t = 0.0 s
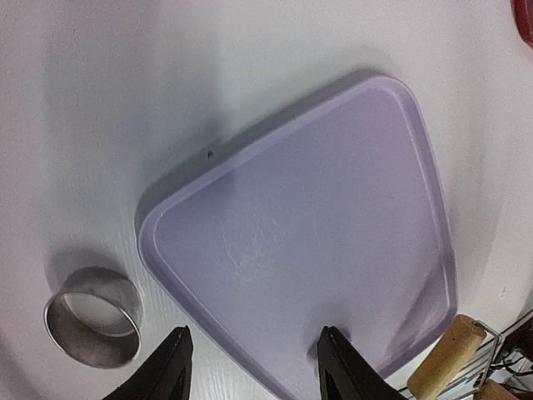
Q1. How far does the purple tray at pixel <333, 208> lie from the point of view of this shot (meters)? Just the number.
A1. 0.200

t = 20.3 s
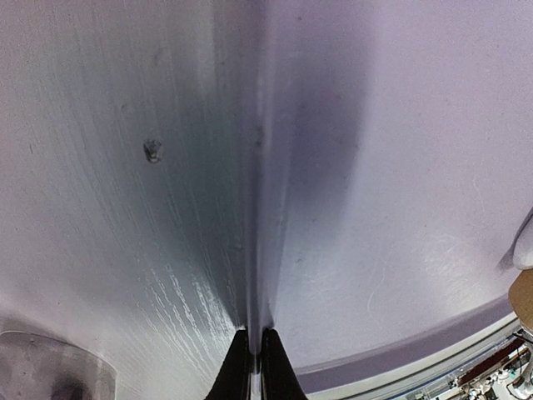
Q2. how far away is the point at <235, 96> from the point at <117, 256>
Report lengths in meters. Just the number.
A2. 0.048

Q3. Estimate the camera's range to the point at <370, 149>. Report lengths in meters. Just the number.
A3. 0.056

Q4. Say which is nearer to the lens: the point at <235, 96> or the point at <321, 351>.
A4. point at <235, 96>

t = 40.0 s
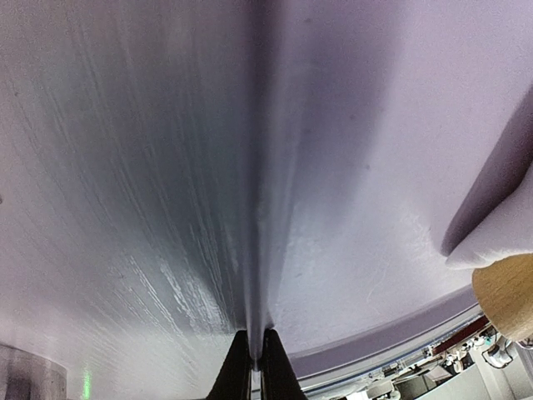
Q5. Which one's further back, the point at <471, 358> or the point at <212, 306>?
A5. point at <471, 358>

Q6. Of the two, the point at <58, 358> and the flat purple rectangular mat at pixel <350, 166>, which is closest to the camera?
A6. flat purple rectangular mat at pixel <350, 166>

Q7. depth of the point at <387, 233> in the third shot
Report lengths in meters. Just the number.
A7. 0.067

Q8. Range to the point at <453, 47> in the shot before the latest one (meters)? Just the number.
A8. 0.042

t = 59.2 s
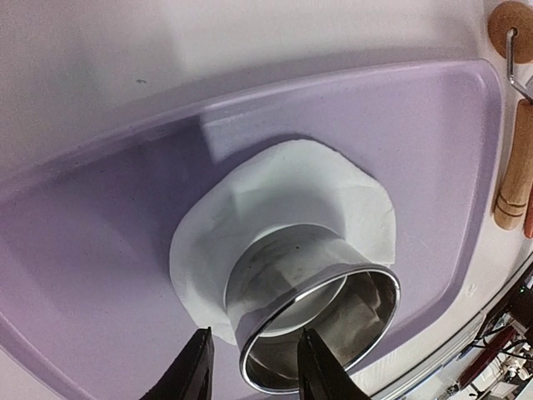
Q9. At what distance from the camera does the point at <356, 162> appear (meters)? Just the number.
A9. 0.119

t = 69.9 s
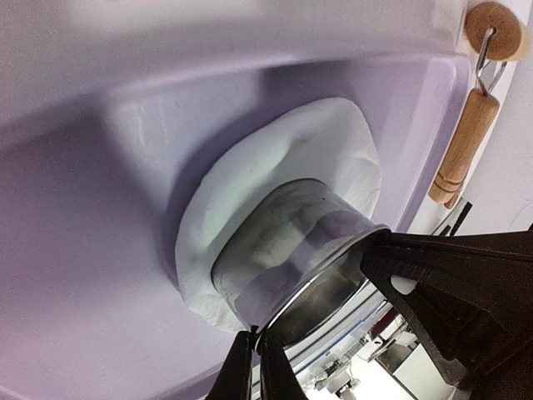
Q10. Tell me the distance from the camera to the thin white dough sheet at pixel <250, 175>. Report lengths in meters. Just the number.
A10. 0.086

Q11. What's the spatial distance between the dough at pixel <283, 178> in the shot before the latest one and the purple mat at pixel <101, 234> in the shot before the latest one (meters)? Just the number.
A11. 0.073

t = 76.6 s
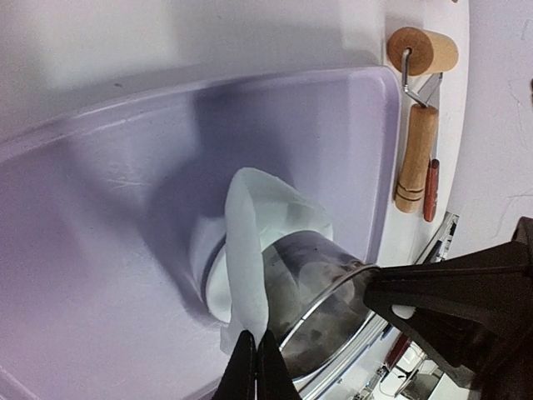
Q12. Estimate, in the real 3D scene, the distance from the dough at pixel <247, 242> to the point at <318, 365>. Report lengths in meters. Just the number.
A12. 0.081

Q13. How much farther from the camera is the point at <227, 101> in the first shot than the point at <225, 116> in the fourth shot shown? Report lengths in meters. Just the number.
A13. 0.074

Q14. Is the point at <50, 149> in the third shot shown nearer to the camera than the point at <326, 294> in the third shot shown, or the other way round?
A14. point at <50, 149> in the third shot shown

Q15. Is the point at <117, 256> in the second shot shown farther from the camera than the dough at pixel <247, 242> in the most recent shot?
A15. no

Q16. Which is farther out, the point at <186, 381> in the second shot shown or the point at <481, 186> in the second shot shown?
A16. point at <186, 381> in the second shot shown

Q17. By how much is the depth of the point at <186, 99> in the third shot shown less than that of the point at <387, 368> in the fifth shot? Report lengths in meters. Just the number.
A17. 3.129

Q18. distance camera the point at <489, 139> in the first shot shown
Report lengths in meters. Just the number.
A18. 0.224

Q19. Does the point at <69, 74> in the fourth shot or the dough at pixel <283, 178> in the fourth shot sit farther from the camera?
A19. dough at pixel <283, 178> in the fourth shot

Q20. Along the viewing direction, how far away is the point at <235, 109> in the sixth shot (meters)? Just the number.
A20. 0.123

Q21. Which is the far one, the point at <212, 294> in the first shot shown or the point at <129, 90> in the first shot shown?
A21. point at <212, 294> in the first shot shown

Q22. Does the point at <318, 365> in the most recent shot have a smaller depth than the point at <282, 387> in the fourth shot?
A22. no

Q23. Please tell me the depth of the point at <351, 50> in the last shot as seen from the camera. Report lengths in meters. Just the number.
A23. 0.163

